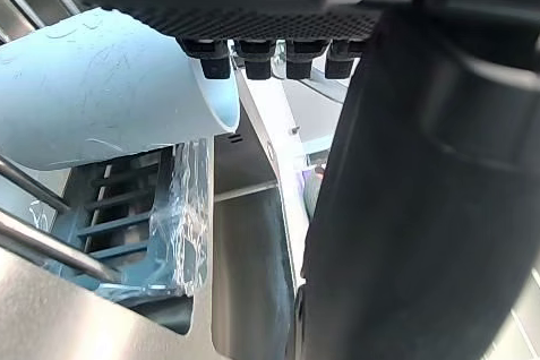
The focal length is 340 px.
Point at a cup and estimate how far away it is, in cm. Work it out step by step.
Location: (87, 104)
Endpoints: (87, 12), (118, 157)
Apparent size = √((118 − 87)² + (157 − 12)²) = 148 px
Actual size ≈ 6.9 cm
Distance = focal length × actual size / apparent size = 340 × 6.9 / 148 = 15.9 cm
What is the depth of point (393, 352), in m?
0.064
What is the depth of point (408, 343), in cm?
6.3
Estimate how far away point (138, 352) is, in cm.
14.3
